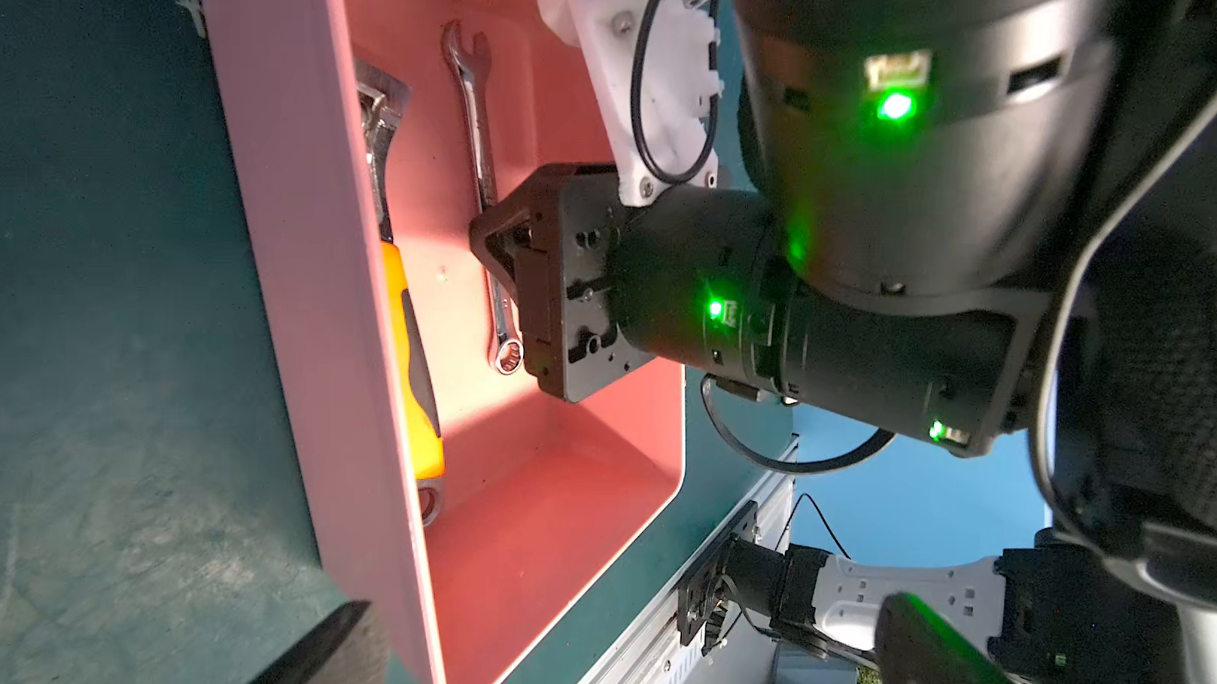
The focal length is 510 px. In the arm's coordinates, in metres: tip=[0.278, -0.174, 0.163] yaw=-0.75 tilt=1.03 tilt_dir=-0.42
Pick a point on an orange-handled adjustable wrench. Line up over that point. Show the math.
Orange-handled adjustable wrench: pixel (409, 313)
Where the gripper would land: (380, 459)
Error right in the picture ≈ 0.044 m
Error up in the picture ≈ 0.025 m
Picture right, in the arm's axes = (cos(yaw), sin(yaw)) = (cos(-0.75), sin(-0.75)) = (0.732, -0.682)
Picture up, in the arm's axes = (-sin(yaw), cos(yaw)) = (0.682, 0.732)
Move = error right × picture right + error up × picture up = 0.044 × (0.732, -0.682) + 0.025 × (0.682, 0.732) = (0.049, -0.012) m
Target = tip + move = (0.278, -0.174) + (0.049, -0.012) = (0.327, -0.186) m
Length of the move = √(0.049² + (-0.012)²) = 0.050 m
Lined up to begin with (within 0.02 m)? 0.050 ≥ 0.02, so no
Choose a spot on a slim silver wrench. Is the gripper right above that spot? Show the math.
Slim silver wrench: pixel (478, 141)
Where the gripper would land: (380, 459)
Error right in the picture ≈ 0.088 m
Error up in the picture ≈ 0.089 m
Picture right, in the arm's axes = (cos(yaw), sin(yaw)) = (cos(-0.75), sin(-0.75)) = (0.732, -0.682)
Picture up, in the arm's axes = (-sin(yaw), cos(yaw)) = (0.682, 0.732)
Move = error right × picture right + error up × picture up = 0.088 × (0.732, -0.682) + 0.089 × (0.682, 0.732) = (0.125, 0.005) m
Target = tip + move = (0.278, -0.174) + (0.125, 0.005) = (0.403, -0.169) m
Length of the move = √(0.125² + 0.005²) = 0.125 m
Lined up (within 0.02 m)? 0.125 ≥ 0.02, so no
